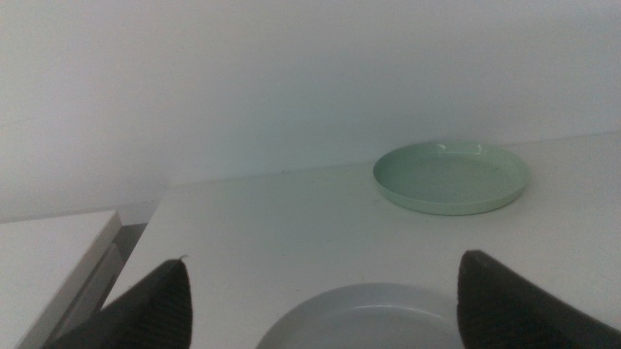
Looking at the gripper, is the grey bowl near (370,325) off to its left or its right? Answer: Right.
For pointing straight at the grey bowl, is the needed shift up or down in the camera frame? Answer: Down.
In the approach direction, what's the distance between the fingertips and the grey bowl? Answer: Roughly 199 millimeters.
